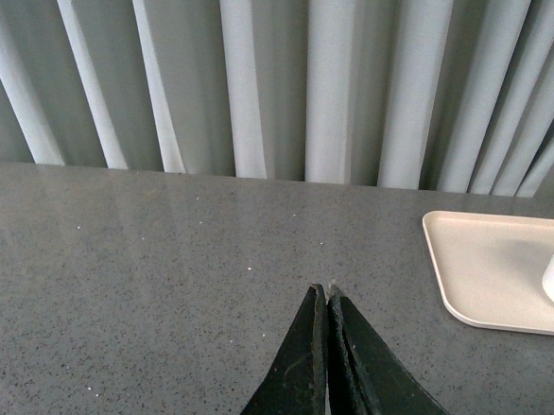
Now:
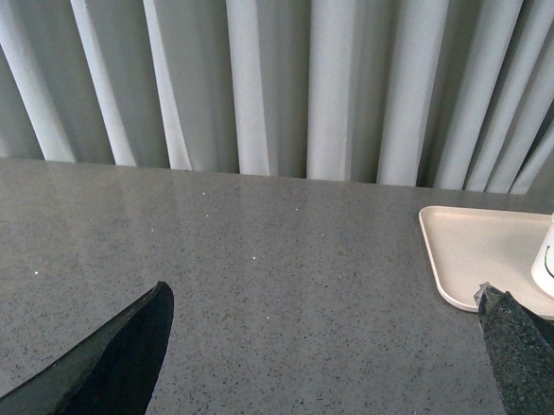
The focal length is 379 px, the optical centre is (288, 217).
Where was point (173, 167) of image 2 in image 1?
[166, 170]
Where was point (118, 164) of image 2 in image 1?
[109, 167]
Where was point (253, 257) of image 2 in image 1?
[249, 268]
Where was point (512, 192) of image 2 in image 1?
[519, 195]
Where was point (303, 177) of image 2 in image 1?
[302, 179]
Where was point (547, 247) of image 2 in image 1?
out of view
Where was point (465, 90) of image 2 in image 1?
[470, 89]
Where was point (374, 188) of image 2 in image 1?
[375, 192]
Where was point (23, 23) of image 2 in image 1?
[6, 20]
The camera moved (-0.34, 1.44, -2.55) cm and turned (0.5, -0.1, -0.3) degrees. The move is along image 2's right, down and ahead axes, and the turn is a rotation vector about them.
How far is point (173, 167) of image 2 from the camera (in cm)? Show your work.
Same point in image 1: (166, 170)
Lens distortion: small
With the camera's turn undone = (166, 170) rotated by (-0.5, 0.1, 0.3) degrees = (167, 173)
Disparity in x = 167 - 173 = -6 px, too small to triangulate
Depth by eye ≈ 73.9 cm
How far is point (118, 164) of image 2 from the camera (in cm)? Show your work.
Same point in image 1: (109, 167)
Lens distortion: small
With the camera's turn undone = (109, 167) rotated by (-0.5, 0.1, 0.3) degrees = (110, 169)
Disparity in x = 110 - 118 = -8 px, too small to triangulate
Depth by eye ≈ 75.2 cm
